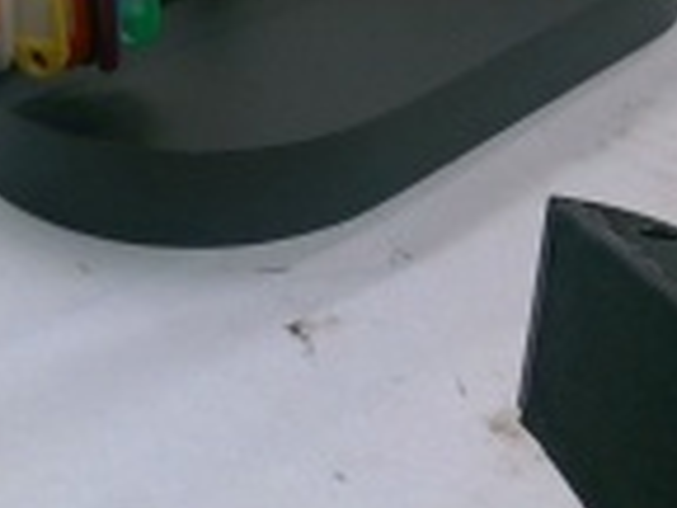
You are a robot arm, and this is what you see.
distance camera to the spot at pixel (481, 463) - 218 millimeters.
closer to camera (the spot at pixel (298, 232) vs the spot at pixel (21, 359)) - The spot at pixel (21, 359).
distance the spot at pixel (481, 463) to the spot at pixel (21, 359) - 103 millimeters.
range to the spot at pixel (613, 77) - 354 millimeters.
the spot at pixel (185, 341) depth from viewpoint - 238 millimeters.
the spot at pixel (425, 157) minus the spot at pixel (594, 364) depth - 189 millimeters.
